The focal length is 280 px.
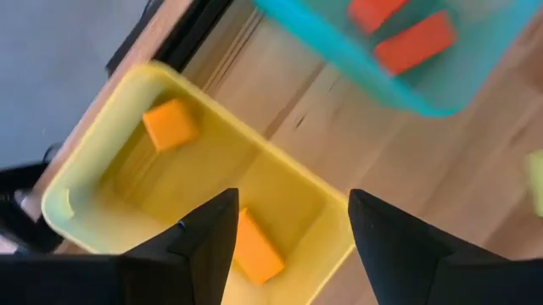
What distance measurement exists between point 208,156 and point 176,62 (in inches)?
3.20

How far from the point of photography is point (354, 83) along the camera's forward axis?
0.241 metres

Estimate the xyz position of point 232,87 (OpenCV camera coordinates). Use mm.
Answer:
(-36, -58, 237)

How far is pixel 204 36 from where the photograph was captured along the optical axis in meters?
0.229

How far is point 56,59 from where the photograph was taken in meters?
1.012

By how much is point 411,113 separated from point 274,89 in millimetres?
125

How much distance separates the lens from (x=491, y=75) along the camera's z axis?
24.6 centimetres

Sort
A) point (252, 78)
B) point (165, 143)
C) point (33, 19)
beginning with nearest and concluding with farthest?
point (165, 143), point (252, 78), point (33, 19)

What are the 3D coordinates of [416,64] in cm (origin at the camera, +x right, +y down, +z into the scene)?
(11.9, -7.5, 22.8)

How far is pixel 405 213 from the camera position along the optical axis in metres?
0.083

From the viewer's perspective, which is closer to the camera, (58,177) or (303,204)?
(58,177)

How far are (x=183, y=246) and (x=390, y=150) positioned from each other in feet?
0.741

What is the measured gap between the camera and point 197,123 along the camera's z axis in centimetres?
23.7

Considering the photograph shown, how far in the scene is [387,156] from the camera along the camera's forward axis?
0.813 ft

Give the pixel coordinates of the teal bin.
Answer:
(407, 85)

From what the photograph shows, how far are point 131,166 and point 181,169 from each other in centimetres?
4.3

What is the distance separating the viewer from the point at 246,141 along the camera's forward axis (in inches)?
9.46

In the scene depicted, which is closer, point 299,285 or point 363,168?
point 299,285
